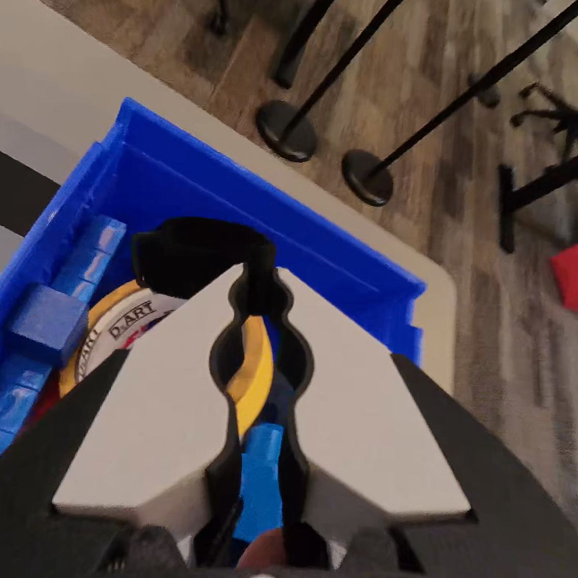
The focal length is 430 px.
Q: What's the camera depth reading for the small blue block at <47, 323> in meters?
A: About 0.175m.
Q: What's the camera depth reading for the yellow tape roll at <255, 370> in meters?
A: About 0.182m.
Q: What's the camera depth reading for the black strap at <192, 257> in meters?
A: About 0.150m.
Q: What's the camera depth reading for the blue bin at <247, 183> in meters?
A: About 0.246m.
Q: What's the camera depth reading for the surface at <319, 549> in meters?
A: About 0.148m.
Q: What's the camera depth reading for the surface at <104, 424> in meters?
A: About 0.074m.
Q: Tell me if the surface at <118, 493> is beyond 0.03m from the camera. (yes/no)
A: Yes.
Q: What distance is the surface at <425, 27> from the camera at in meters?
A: The surface at <425, 27> sits about 2.517m away.
